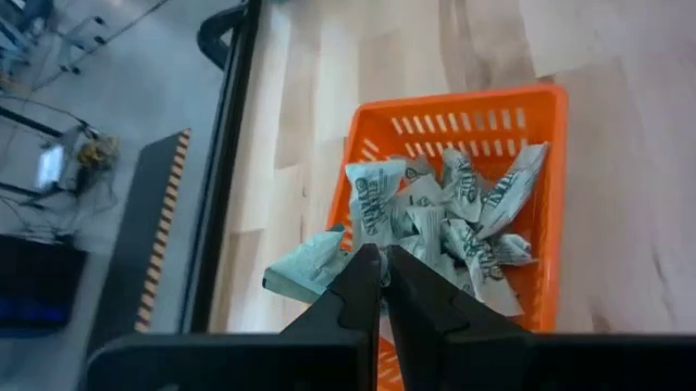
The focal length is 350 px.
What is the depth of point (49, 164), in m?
2.570
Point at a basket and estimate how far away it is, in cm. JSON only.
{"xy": [486, 123], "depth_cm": 19.0}
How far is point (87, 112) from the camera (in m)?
2.902
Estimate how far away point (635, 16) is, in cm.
20.7
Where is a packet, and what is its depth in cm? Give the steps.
Pixel: (506, 199)
Endpoints: (477, 236), (547, 143)
Apparent span = sqrt((547 - 477)^2 + (236 - 143)^2) = 116 px
Actual span ≈ 5.7 cm
Distance from the camera = focal length * actual span / apparent span = 350 * 5.7 / 116 = 17.2 cm
